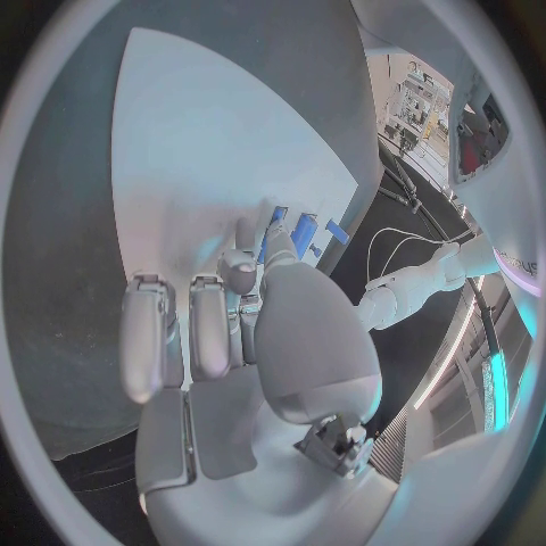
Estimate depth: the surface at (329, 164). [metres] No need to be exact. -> Approximately 0.17 metres
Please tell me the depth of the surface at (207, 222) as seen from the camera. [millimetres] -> Approximately 100 millimetres
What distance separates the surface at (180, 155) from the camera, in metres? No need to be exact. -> Approximately 0.06 metres
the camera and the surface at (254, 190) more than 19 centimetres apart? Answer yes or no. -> No
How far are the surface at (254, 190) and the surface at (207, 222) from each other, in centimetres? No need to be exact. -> Approximately 4 centimetres
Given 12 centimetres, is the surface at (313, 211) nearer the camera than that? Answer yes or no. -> No
